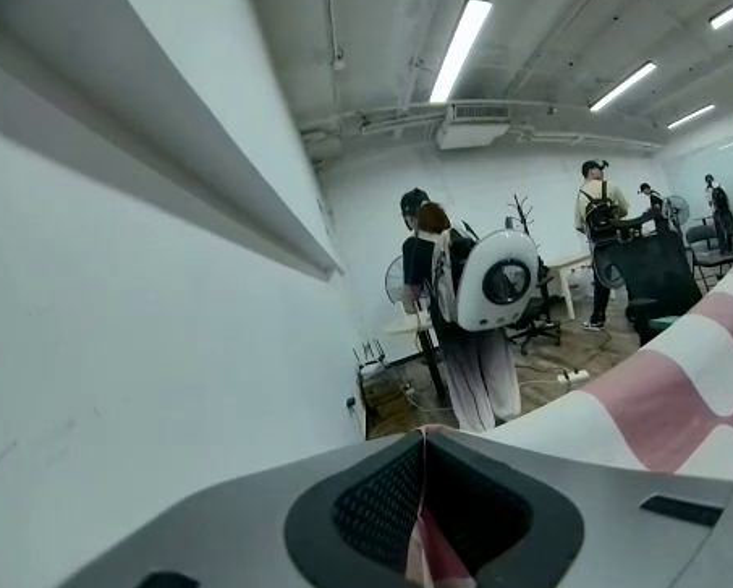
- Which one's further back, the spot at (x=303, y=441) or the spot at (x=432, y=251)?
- The spot at (x=432, y=251) is deeper.
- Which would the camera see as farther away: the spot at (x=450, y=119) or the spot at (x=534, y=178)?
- The spot at (x=534, y=178) is more distant.
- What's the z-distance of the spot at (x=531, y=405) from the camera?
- Maybe 1.26 m.
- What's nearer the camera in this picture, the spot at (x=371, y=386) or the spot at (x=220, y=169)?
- The spot at (x=220, y=169), by the look of it.
